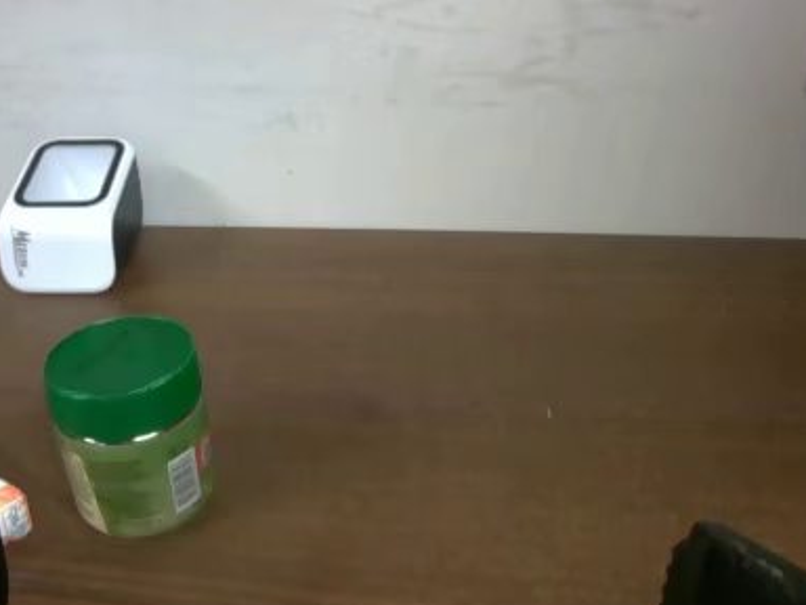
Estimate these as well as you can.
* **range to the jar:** 29.0 centimetres.
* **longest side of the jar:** 10.0 centimetres.
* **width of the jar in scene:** 6.4 centimetres.
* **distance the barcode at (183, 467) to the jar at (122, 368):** 5.3 centimetres.
